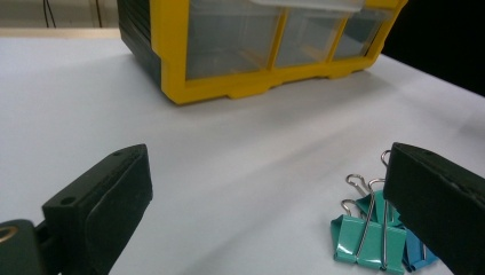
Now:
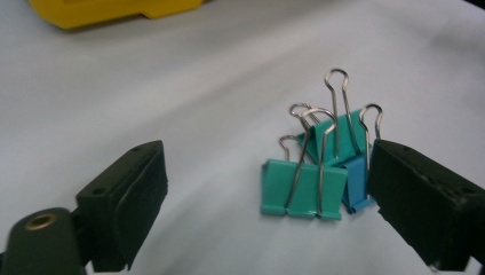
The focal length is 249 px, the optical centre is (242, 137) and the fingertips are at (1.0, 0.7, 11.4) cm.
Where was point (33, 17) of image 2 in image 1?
[154, 94]
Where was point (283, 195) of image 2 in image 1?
[353, 246]
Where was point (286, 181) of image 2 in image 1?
[356, 235]
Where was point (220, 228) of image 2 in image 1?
[299, 269]
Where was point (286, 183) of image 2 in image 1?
[356, 237]
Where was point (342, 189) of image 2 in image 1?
[402, 248]
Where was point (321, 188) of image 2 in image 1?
[385, 243]
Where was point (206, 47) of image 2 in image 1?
[274, 124]
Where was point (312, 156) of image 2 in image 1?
[372, 218]
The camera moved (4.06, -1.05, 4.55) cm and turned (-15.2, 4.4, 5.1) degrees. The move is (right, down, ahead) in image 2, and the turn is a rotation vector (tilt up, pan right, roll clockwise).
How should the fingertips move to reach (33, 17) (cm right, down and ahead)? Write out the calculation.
In image 1: (154, 94)
Lens distortion: small
With the camera's turn undone = (154, 94) rotated by (15.2, -4.4, -5.1) degrees = (116, 28)
Shift in x = 116 - 33 = 83 px
Pixels from centre = 116 - 242 = -126 px
Depth = (focal length * move right - pixels from centre * move ahead) / shift = (249 * 4.06 - (-126) * 4.55) / 83 = (1010.94 - (-573.3)) / 83 = 1584.24 / 83 = 19.1 cm
Right of the camera ~ -16.2 cm
Down from the camera ~ -9.2 cm
From the fingertips = (right, down, depth) - fingertips = (-16.2, -9.2, 19.1) - (1.0, 0.7, 11.4) = (-17.2, -9.9, 7.7) cm
Would closing now pinch that exact spot? no
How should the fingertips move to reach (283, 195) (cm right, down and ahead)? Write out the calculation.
In image 1: (353, 246)
Lens distortion: small
With the camera's turn undone = (353, 246) rotated by (15.2, -4.4, -5.1) degrees = (330, 164)
Shift in x = 330 - 283 = 47 px
Pixels from centre = 330 - 242 = 88 px
Depth = (focal length * move right - pixels from centre * move ahead) / shift = (249 * 4.06 - 88 * 4.55) / 47 = (1010.94 - 400.4) / 47 = 610.54 / 47 = 13.0 cm
Right of the camera = (x - centre x) * depth / focal length = (283 - 242) * 13.0 / 249 = 2.1 cm
Down from the camera = (y - centre y) * depth / focal length = (195 - 137) * 13.0 / 249 = 3.0 cm
From the fingertips = (right, down, depth) - fingertips = (2.1, 3.0, 13.0) - (1.0, 0.7, 11.4) = (1.1, 2.3, 1.6) cm
Would closing now pinch that exact spot? no
